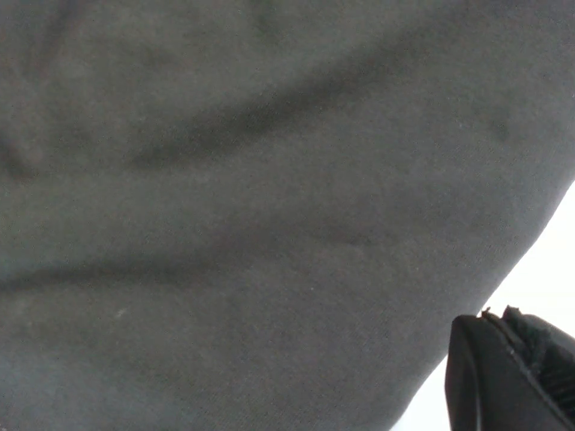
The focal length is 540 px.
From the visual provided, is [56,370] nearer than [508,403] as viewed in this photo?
No

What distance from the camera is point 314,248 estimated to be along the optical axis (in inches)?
7.15

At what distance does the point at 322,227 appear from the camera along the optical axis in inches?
7.16

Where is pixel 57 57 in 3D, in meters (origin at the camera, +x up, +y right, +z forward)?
(0.055, -0.079, 0.189)

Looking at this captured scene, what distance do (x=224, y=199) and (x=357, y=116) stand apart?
0.054 m

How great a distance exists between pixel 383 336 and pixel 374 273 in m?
0.021

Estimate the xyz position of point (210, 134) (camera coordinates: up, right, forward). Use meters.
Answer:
(0.027, -0.026, 0.185)

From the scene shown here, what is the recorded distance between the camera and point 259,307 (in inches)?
7.03

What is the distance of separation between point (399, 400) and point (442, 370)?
0.018m

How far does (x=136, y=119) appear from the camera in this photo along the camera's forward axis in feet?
0.606

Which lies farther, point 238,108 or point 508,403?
point 238,108

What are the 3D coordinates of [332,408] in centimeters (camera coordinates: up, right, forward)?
(-6.3, 1.5, 17.5)

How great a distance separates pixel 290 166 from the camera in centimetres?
18.4

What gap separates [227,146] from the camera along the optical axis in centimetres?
18.5

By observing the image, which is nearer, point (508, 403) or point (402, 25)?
point (508, 403)

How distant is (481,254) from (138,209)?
11.5 centimetres

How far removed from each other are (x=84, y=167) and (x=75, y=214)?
0.017 meters

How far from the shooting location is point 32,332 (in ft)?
0.581

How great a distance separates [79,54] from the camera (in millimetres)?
189

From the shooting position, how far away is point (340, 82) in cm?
18.7
